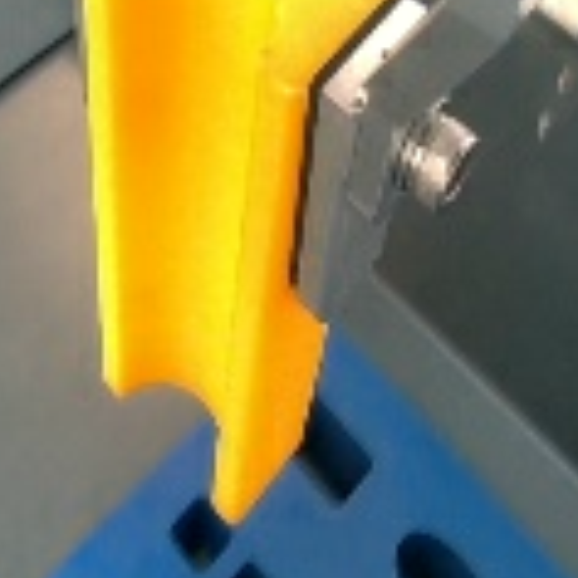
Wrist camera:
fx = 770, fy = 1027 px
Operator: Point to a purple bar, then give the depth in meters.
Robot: I can't answer that: there isn't a purple bar in the photo.
